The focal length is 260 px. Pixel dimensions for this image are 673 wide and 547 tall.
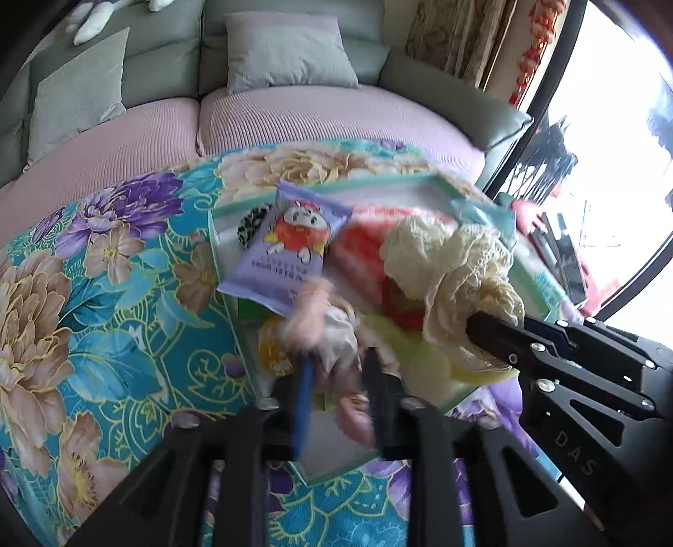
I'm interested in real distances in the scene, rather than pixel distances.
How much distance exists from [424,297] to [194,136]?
21.58 inches

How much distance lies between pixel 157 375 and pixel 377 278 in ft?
0.62

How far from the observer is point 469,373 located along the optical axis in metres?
0.15

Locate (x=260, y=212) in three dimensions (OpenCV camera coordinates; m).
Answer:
(-0.058, -0.060, 0.189)

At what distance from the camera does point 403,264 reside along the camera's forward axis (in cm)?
15.1

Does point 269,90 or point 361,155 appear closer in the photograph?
point 361,155

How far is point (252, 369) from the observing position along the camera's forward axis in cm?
17.3

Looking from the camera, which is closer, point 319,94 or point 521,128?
point 319,94

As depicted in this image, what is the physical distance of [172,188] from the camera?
0.26 meters

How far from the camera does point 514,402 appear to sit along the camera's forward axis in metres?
0.19

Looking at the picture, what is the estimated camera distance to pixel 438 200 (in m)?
0.32

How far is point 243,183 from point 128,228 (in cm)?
15.0

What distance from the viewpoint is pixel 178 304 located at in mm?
187

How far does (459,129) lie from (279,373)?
2.861 ft

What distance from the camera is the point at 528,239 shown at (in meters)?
0.35

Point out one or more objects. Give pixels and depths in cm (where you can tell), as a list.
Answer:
- floral cloth (105, 294)
- purple cartoon packet (290, 244): 16.8 cm
- orange-and-white knit (361, 252): 21.2 cm
- blurred pink-and-white cloth (332, 332): 11.4 cm

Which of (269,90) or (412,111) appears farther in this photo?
(412,111)

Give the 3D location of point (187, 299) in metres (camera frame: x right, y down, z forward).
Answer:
(-0.124, 0.008, 0.191)
